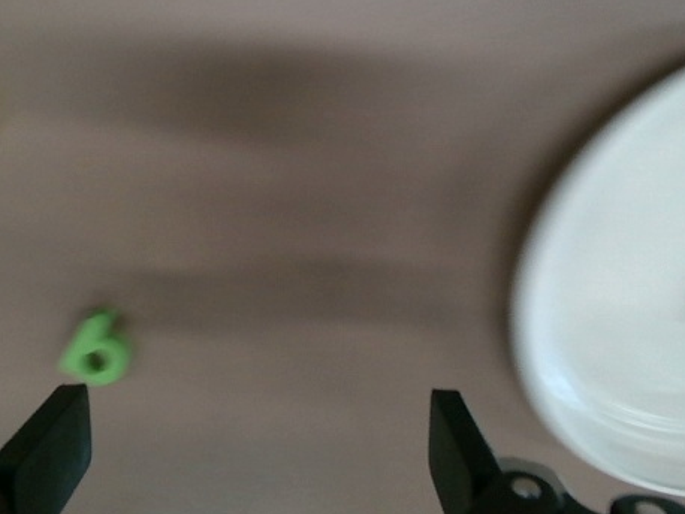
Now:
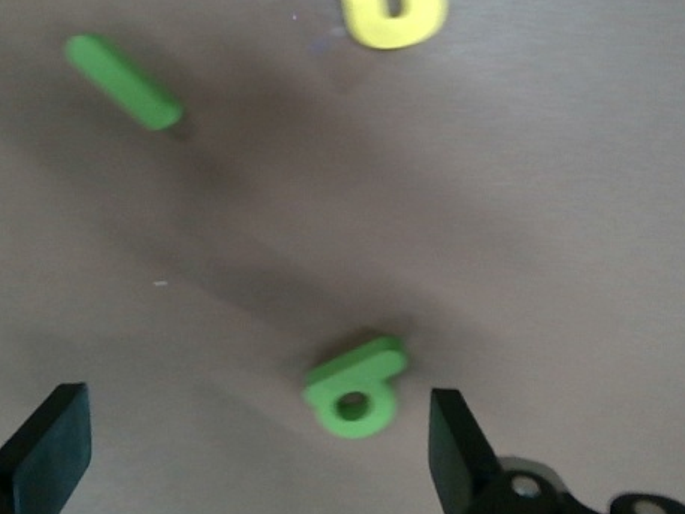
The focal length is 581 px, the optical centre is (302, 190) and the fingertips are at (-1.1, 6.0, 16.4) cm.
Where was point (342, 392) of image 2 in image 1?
[81, 355]
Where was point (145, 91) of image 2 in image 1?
out of view
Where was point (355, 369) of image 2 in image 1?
[81, 339]
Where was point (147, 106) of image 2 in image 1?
out of view
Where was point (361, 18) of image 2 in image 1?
out of view
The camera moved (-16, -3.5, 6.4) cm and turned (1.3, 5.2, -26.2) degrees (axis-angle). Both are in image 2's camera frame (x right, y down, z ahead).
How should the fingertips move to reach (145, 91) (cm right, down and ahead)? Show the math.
Same point in image 1: out of view, so can't triangulate
Depth by eye ~ 15.2 cm
Right of the camera = (x - centre x) * depth / focal length = (145 - 302) * 15.2 / 581 = -4.1 cm
Down from the camera = (y - centre y) * depth / focal length = (91 - 190) * 15.2 / 581 = -2.6 cm
From the fingertips = (right, down, depth) - fingertips = (-4.1, -2.6, 15.2) - (-1.1, 6.0, 16.4) = (-3.0, -8.6, -1.2) cm
Is that point where the fingertips would close? no
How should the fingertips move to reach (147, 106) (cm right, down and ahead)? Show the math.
Same point in image 1: out of view, so can't triangulate
Depth by eye ~ 15.3 cm
Right of the camera = (x - centre x) * depth / focal length = (147 - 302) * 15.3 / 581 = -4.1 cm
Down from the camera = (y - centre y) * depth / focal length = (106 - 190) * 15.3 / 581 = -2.2 cm
From the fingertips = (right, down, depth) - fingertips = (-4.1, -2.2, 15.3) - (-1.1, 6.0, 16.4) = (-3.0, -8.2, -1.1) cm
Is that point where the fingertips would close? no
